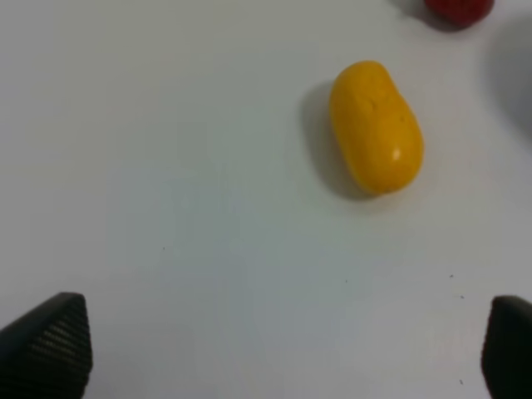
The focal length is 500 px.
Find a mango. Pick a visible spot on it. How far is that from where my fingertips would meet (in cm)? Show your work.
Where the fingertips would meet: at (284, 325), depth ≈ 12.4 cm
Mango: at (377, 132), depth ≈ 35.8 cm
Forward = object depth - fingertip depth = 35.8 - 12.4 = 23.4 cm
Right of the fingertips ≈ 7.3 cm
Down from the fingertips ≈ -8.0 cm
Distance = √(forward² + right² + down²) = √(23.4² + 7.3² + (-8.0)²) = 25.8 cm
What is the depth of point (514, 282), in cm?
36.6
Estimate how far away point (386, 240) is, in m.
0.378
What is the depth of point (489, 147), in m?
0.424
